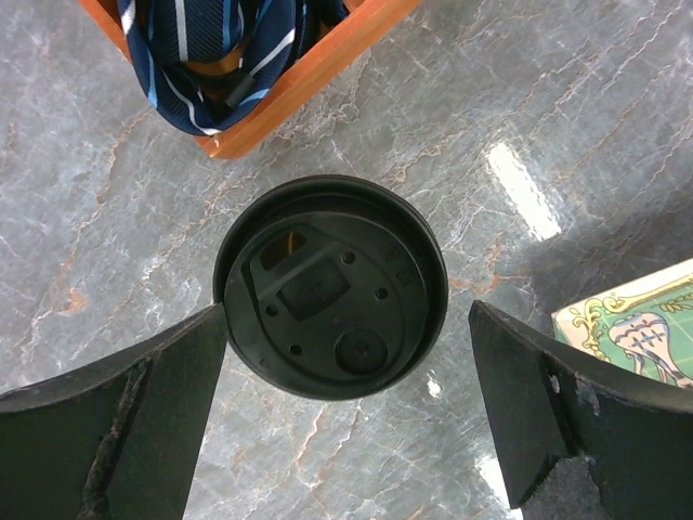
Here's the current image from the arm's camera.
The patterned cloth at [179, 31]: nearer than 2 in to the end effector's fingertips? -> no
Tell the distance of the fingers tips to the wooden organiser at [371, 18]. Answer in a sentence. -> Measured at the fingertips, my distance to the wooden organiser at [371, 18] is 126 mm.
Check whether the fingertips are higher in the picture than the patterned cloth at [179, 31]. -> No.
